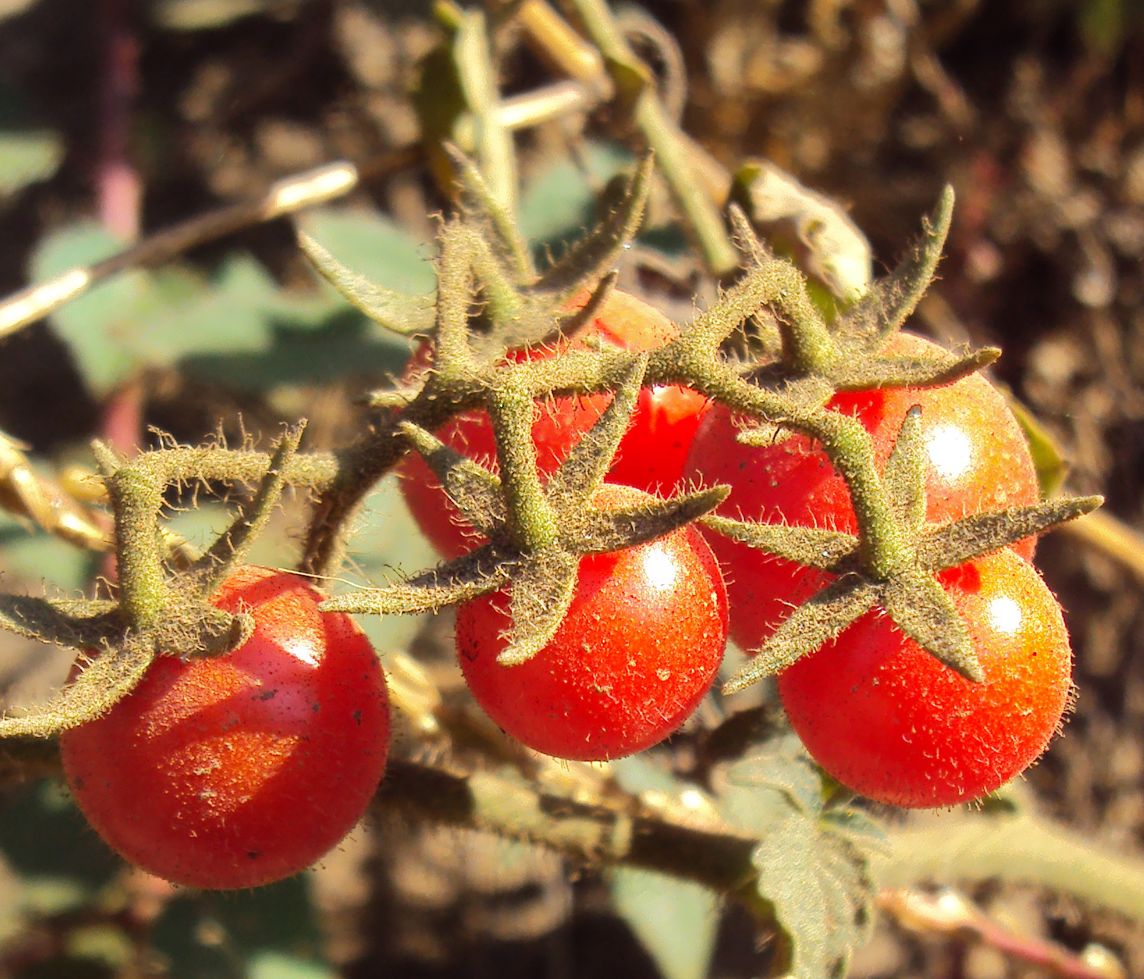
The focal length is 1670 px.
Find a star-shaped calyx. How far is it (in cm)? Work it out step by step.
Pixel: (531, 518)
Opposite edges: (339, 611), (644, 367)
Span in the image = √((644 - 339)² + (611 - 367)²) = 391 px
Physical span ≈ 2.0 cm
Distance = focal length · physical span / span in the image = 1670 · 2.0 / 391 = 8.5 cm
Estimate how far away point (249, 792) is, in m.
0.090
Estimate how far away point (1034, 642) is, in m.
0.089
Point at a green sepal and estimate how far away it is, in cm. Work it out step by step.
Pixel: (436, 585)
Opposite edges: (324, 611), (518, 560)
Span in the image = √((518 - 324)² + (611 - 560)²) = 201 px
Physical span ≈ 1.0 cm
Distance = focal length · physical span / span in the image = 1670 · 1.0 / 201 = 8.3 cm
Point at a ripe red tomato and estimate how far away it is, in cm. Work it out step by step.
Pixel: (822, 494)
Opposite edges: (708, 539), (1014, 418)
Span in the image = √((1014 - 708)² + (539 - 418)²) = 329 px
Physical span ≈ 1.9 cm
Distance = focal length · physical span / span in the image = 1670 · 1.9 / 329 = 9.6 cm
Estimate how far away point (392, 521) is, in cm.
13.2
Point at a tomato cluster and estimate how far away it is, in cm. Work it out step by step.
Pixel: (610, 650)
Opposite edges: (67, 766), (1028, 540)
Span in the image = √((1028 - 67)² + (766 - 540)²) = 987 px
Physical span ≈ 5.4 cm
Distance = focal length · physical span / span in the image = 1670 · 5.4 / 987 = 9.1 cm
